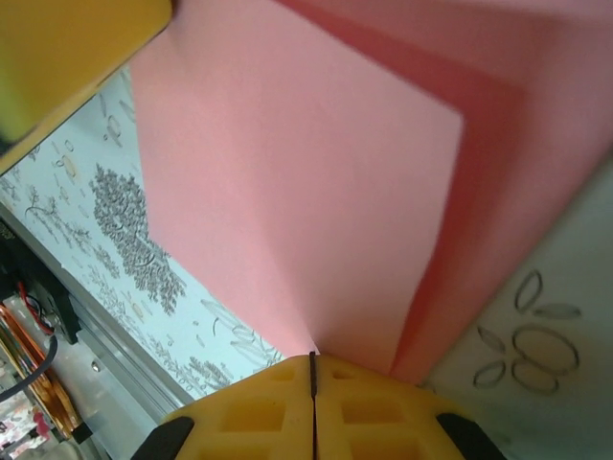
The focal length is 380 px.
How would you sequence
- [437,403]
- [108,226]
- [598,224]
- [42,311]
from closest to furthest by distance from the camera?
[598,224]
[437,403]
[108,226]
[42,311]

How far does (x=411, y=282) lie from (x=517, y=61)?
0.038 m

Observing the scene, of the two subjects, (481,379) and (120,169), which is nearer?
(481,379)

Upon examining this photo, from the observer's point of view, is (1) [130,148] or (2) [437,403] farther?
(1) [130,148]

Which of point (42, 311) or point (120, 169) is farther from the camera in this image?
point (42, 311)

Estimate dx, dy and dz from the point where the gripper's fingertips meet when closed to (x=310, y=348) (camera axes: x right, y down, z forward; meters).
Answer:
(-0.001, -0.004, 0.006)

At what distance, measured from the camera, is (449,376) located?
0.071m

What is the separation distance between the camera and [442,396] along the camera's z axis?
0.246 ft

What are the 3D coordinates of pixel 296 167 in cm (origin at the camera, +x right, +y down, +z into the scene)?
(-0.3, -1.2, 7.3)

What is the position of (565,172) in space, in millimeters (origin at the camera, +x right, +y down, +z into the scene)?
(31, -7, 45)

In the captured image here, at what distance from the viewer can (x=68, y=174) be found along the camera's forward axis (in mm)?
158

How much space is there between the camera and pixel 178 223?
0.375 feet

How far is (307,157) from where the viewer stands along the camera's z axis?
7.0cm

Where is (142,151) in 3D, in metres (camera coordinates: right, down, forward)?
(-0.049, -0.023, 0.109)

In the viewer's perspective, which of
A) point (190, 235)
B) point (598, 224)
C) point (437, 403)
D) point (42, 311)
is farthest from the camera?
point (42, 311)

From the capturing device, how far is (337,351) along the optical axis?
9.2 cm

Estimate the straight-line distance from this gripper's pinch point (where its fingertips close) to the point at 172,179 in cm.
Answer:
6.5

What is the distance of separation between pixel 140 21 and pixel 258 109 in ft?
0.081

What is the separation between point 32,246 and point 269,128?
0.972ft

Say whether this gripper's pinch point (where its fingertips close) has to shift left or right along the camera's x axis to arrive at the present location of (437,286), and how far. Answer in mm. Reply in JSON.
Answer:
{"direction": "right", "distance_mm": 21}

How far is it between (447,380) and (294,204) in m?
0.046

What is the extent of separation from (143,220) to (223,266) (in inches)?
1.66

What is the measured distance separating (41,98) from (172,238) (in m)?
0.072

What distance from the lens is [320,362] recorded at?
3.28 inches

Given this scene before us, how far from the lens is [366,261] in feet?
0.238

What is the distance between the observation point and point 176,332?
0.521 ft

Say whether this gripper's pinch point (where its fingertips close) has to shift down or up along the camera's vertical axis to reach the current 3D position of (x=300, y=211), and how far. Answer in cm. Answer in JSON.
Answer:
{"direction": "up", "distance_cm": 3.9}
